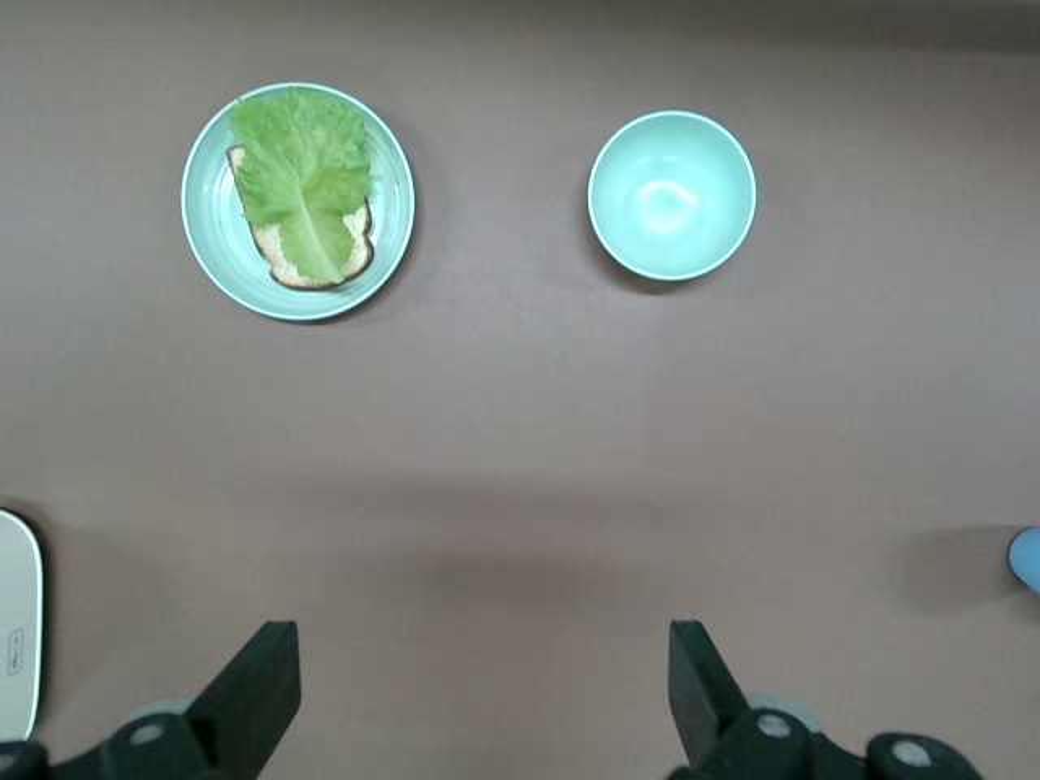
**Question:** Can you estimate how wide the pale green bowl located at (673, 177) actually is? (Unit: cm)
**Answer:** 13.5

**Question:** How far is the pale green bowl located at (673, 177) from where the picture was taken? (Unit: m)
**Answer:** 0.545

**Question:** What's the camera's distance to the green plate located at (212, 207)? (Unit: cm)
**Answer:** 54.8

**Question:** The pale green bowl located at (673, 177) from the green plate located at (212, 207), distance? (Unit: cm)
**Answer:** 40.4

